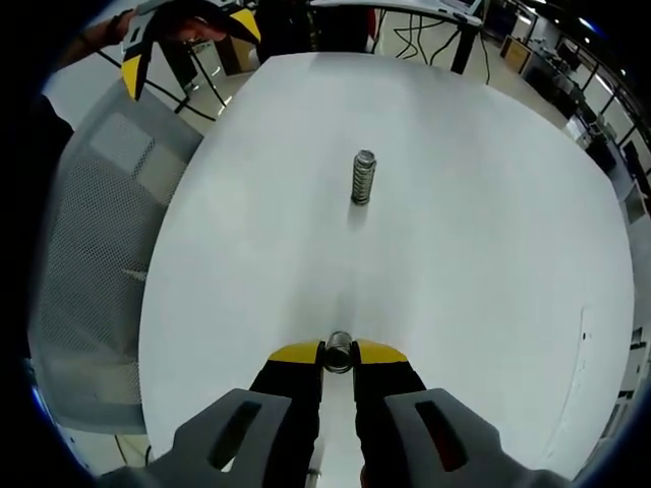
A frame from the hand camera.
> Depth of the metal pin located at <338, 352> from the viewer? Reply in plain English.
The camera sees the metal pin located at <338, 352> at a depth of 10.4cm.
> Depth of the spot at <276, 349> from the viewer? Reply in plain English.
The camera sees the spot at <276, 349> at a depth of 15.1cm.
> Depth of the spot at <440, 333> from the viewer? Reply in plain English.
The camera sees the spot at <440, 333> at a depth of 14.8cm.
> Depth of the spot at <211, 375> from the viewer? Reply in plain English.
The camera sees the spot at <211, 375> at a depth of 14.3cm.
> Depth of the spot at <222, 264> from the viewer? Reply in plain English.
The camera sees the spot at <222, 264> at a depth of 17.3cm.
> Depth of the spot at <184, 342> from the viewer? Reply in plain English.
The camera sees the spot at <184, 342> at a depth of 15.2cm.
